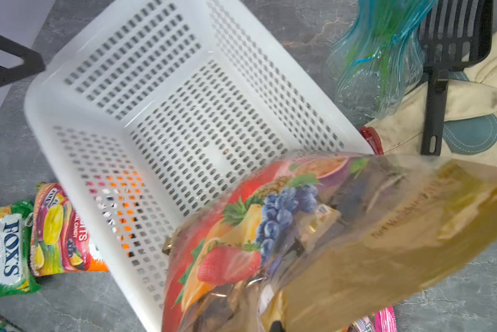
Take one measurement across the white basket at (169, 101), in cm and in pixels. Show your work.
Physical span: about 25.1 cm
Edges: (82, 218), (279, 44)
Span in the image = sqrt((279 - 82)^2 + (218 - 44)^2) = 263 px
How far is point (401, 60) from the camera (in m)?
0.253
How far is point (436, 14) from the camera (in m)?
0.316
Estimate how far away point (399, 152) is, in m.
0.311
